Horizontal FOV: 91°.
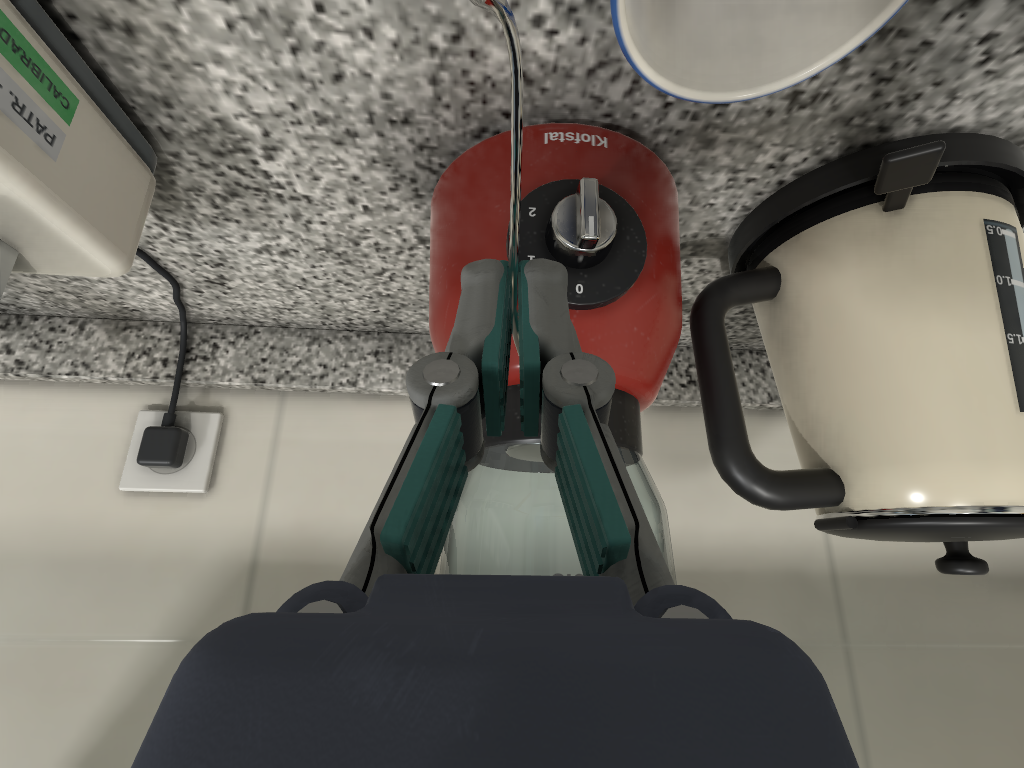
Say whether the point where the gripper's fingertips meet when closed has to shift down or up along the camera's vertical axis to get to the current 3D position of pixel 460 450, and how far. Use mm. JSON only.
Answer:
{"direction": "down", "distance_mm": 30}

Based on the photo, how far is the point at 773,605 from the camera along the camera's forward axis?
0.52 metres

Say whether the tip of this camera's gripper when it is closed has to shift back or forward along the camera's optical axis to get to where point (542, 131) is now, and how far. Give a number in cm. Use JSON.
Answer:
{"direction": "forward", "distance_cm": 13.7}

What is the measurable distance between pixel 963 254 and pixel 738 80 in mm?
216

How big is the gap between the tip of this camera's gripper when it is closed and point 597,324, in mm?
124

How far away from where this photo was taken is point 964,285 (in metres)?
0.28

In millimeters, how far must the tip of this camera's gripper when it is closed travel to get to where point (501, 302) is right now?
14

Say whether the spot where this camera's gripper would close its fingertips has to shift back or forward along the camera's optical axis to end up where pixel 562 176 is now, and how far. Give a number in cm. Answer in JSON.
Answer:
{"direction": "forward", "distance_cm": 12.8}

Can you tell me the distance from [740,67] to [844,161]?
0.20 meters

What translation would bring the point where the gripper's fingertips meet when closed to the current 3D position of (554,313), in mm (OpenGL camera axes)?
(9, 1, 17)

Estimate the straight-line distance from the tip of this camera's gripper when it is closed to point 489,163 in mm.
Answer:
179

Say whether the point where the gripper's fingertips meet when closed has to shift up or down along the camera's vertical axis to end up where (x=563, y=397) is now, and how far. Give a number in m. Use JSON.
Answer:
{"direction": "down", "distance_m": 0.019}

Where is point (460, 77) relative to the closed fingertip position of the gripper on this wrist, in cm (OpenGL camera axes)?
(-2.8, 14.4, -12.6)

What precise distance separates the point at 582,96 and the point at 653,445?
391 millimetres

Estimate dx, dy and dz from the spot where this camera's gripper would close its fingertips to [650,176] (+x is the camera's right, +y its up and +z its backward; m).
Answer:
(0.078, 0.102, -0.148)

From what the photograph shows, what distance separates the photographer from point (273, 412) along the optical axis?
0.54 meters

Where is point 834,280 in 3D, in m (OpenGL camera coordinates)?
(0.198, 0.064, -0.307)

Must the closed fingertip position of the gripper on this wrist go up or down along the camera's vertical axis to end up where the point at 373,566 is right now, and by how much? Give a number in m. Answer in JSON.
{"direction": "down", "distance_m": 0.045}

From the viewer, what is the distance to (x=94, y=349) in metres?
0.53

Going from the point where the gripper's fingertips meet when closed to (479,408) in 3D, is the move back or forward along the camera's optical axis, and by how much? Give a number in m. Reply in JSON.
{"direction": "back", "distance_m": 0.027}
